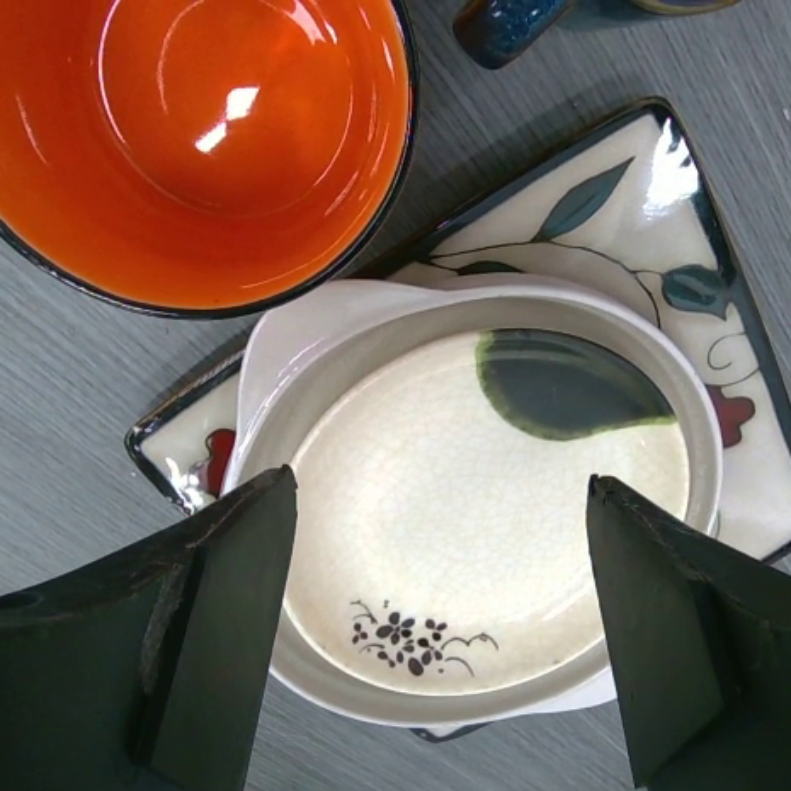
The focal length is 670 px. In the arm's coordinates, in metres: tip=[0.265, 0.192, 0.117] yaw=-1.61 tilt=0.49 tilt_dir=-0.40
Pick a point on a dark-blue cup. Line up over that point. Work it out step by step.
Dark-blue cup: at (509, 26)
Spot straight below the gripper: (404, 383)
Error right in the image ≈ 0.020 m
Error up in the image ≈ 0.095 m
Image right, in the arm's axes = (cos(yaw), sin(yaw)) = (cos(-1.61), sin(-1.61)) = (-0.039, -0.999)
Image up, in the arm's axes = (-sin(yaw), cos(yaw)) = (0.999, -0.039)
Move = error right · image right + error up · image up = 0.020 · (-0.039, -0.999) + 0.095 · (0.999, -0.039) = (0.094, -0.024) m
Target = tip + move = (0.265, 0.192) + (0.094, -0.024) = (0.359, 0.168) m
Length of the move = √(0.094² + (-0.024)²) = 0.097 m
Lined up to begin with (within 0.02 m)? 0.097 ≥ 0.02, so no
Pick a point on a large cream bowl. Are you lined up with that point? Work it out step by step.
Large cream bowl: at (483, 509)
Spot straight below the gripper: (404, 383)
Error right in the image ≈ 0.029 m
Error up in the image ≈ -0.056 m
Image right, in the arm's axes = (cos(yaw), sin(yaw)) = (cos(-1.61), sin(-1.61)) = (-0.039, -0.999)
Image up, in the arm's axes = (-sin(yaw), cos(yaw)) = (0.999, -0.039)
Move = error right · image right + error up · image up = 0.029 · (-0.039, -0.999) + (-0.056) · (0.999, -0.039) = (-0.057, -0.027) m
Target = tip + move = (0.265, 0.192) + (-0.057, -0.027) = (0.208, 0.165) m
Length of the move = √((-0.057)² + (-0.027)²) = 0.063 m
Lined up (within 0.02 m)? 0.063 ≥ 0.02, so no
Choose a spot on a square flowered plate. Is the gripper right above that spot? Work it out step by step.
Square flowered plate: at (722, 368)
Spot straight below the gripper: (404, 383)
Error right in the image ≈ 0.123 m
Error up in the image ≈ -0.010 m, after correcting for the viewing angle (in raw pixels, the point is above the landing spot)
Image right, in the arm's axes = (cos(yaw), sin(yaw)) = (cos(-1.61), sin(-1.61)) = (-0.039, -0.999)
Image up, in the arm's axes = (-sin(yaw), cos(yaw)) = (0.999, -0.039)
Move = error right · image right + error up · image up = 0.123 · (-0.039, -0.999) + (-0.010) · (0.999, -0.039) = (-0.015, -0.122) m
Target = tip + move = (0.265, 0.192) + (-0.015, -0.122) = (0.250, 0.070) m
Length of the move = √((-0.015)² + (-0.122)²) = 0.123 m
Lined up (within 0.02 m)? 0.123 ≥ 0.02, so no
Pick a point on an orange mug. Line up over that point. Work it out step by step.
Orange mug: at (160, 136)
Spot straight below the gripper: (404, 383)
Error right in the image ≈ -0.067 m
Error up in the image ≈ 0.070 m
Image right, in the arm's axes = (cos(yaw), sin(yaw)) = (cos(-1.61), sin(-1.61)) = (-0.039, -0.999)
Image up, in the arm's axes = (-sin(yaw), cos(yaw)) = (0.999, -0.039)
Move = error right · image right + error up · image up = -0.067 · (-0.039, -0.999) + 0.070 · (0.999, -0.039) = (0.073, 0.064) m
Target = tip + move = (0.265, 0.192) + (0.073, 0.064) = (0.338, 0.256) m
Length of the move = √(0.073² + 0.064²) = 0.097 m
Lined up to begin with (within 0.02 m)? 0.097 ≥ 0.02, so no
